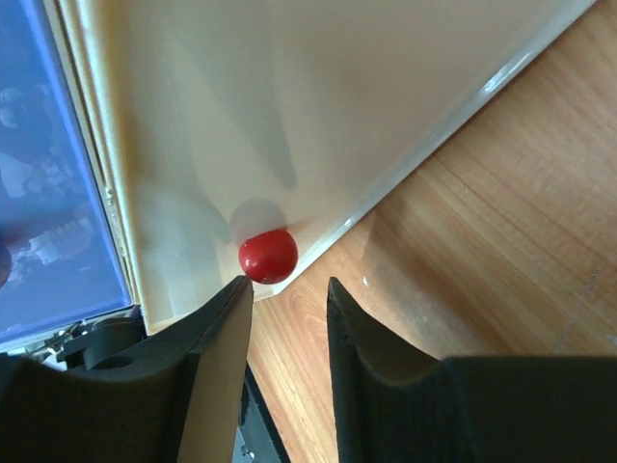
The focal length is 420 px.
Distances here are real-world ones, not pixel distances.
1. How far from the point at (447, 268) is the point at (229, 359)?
My estimate is 6.4 centimeters.
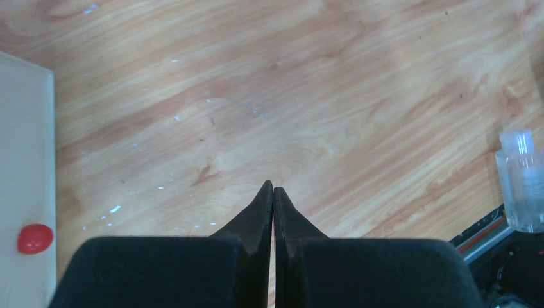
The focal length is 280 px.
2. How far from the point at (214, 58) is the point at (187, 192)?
My estimate is 11.5 centimeters.
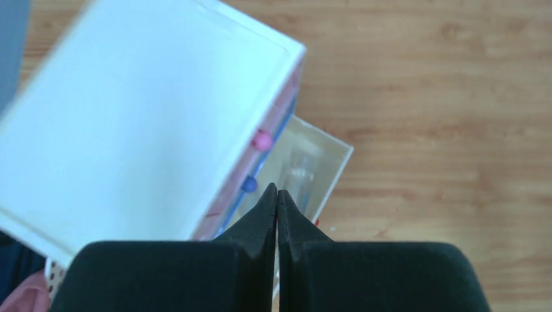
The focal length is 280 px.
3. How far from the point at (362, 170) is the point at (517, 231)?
My estimate is 25.8 centimeters.
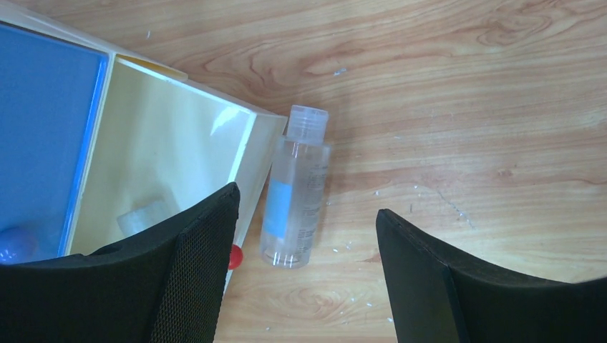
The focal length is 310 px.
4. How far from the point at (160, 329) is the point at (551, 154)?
My estimate is 25.7 centimeters.
